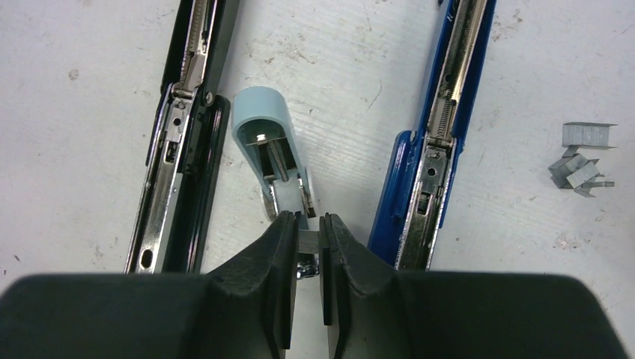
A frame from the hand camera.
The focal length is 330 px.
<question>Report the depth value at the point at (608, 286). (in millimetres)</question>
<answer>About 176 millimetres from the camera.</answer>
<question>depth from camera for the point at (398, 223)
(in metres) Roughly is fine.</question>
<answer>Depth: 0.16 metres.</answer>
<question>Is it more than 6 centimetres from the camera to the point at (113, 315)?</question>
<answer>no</answer>
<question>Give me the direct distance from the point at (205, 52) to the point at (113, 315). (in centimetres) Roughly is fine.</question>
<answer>Close to 16 centimetres.</answer>
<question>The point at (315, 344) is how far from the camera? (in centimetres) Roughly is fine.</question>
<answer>That's 18 centimetres.</answer>
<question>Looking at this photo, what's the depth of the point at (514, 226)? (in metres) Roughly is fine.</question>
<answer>It's roughly 0.18 metres from the lens.</answer>
